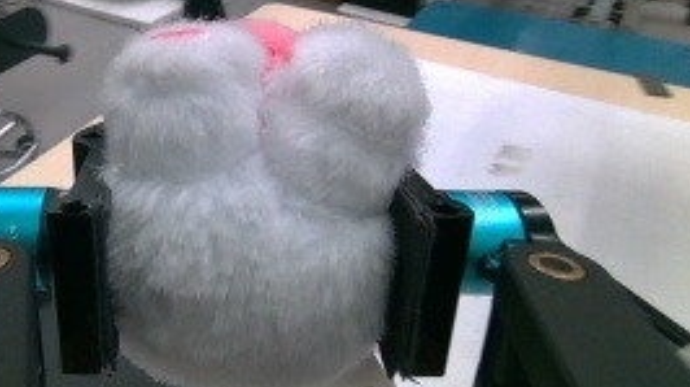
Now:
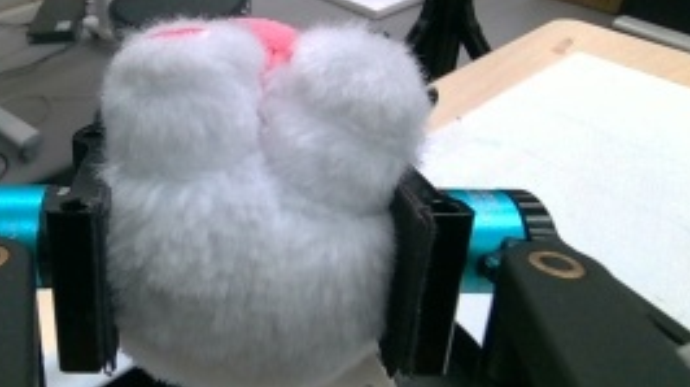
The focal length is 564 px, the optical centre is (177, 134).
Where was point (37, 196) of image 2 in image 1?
on the gripper
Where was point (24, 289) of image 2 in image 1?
on the gripper
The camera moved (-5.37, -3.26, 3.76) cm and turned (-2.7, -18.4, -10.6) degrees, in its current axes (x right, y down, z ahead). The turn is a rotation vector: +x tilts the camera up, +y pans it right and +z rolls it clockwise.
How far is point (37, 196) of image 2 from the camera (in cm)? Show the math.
Match in image 1: it moves with the camera, so can't triangulate
Estimated depth ≈ 9.1 cm
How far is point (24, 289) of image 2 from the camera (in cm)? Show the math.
Match in image 1: it moves with the camera, so can't triangulate
Estimated depth ≈ 6.5 cm
